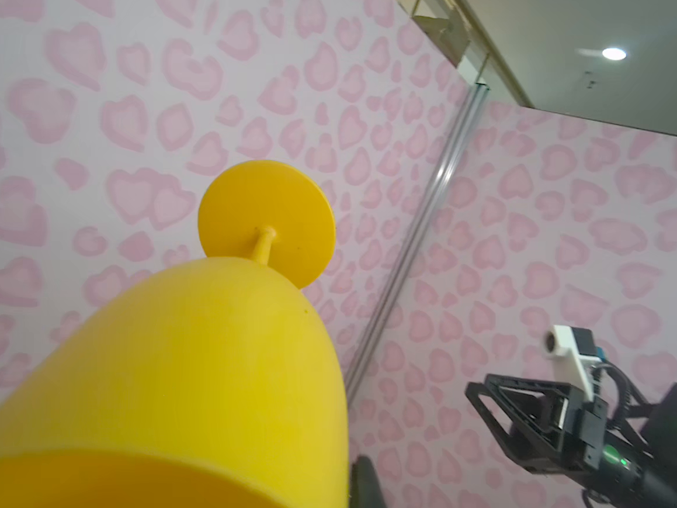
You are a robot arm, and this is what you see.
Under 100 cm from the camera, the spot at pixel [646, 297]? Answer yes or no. yes
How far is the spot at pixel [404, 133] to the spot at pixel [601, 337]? Just about 52.9 cm.
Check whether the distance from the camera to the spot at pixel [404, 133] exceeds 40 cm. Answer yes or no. yes
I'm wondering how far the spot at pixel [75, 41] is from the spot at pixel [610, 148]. About 86.9 cm apart.
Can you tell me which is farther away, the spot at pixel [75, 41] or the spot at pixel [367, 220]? Probably the spot at pixel [367, 220].
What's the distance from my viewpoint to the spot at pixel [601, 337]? Depth: 71.0 cm.
